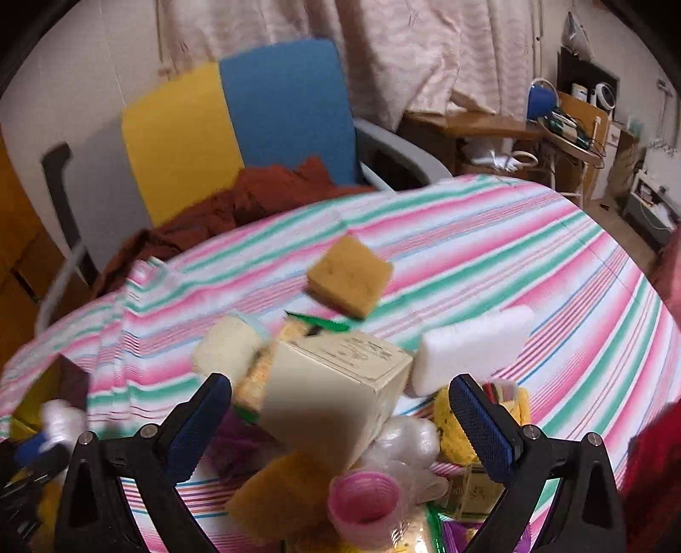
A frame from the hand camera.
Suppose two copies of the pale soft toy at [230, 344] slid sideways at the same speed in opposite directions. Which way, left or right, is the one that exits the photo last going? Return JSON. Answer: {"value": "right"}
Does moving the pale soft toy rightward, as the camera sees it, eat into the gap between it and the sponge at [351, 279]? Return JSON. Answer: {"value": "yes"}
